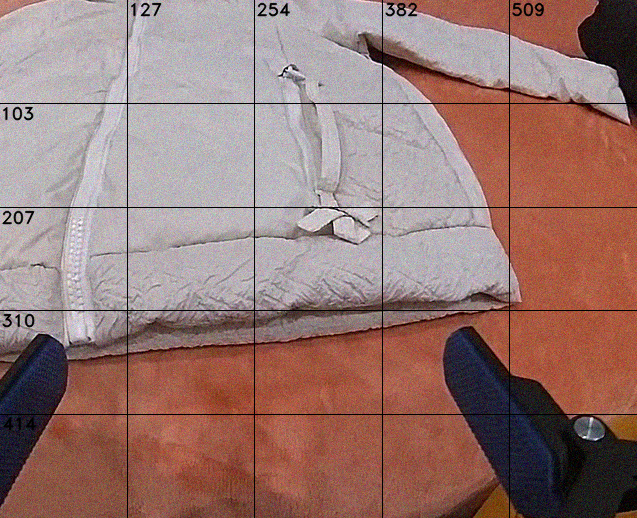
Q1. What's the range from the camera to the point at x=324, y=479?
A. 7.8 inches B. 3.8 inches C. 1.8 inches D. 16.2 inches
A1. A

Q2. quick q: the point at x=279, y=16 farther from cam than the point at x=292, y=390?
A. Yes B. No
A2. A

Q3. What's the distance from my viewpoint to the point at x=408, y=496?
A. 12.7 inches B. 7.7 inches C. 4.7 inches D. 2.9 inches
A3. B

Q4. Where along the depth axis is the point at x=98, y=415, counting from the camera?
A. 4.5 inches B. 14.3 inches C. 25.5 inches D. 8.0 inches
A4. D

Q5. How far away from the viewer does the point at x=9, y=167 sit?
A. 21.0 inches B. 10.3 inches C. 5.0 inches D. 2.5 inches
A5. B

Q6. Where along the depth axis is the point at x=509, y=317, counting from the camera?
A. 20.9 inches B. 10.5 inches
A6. B

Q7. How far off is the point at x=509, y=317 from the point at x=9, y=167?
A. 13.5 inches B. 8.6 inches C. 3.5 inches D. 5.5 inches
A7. A

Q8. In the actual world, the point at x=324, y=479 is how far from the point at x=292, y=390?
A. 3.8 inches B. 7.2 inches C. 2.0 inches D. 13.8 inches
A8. C

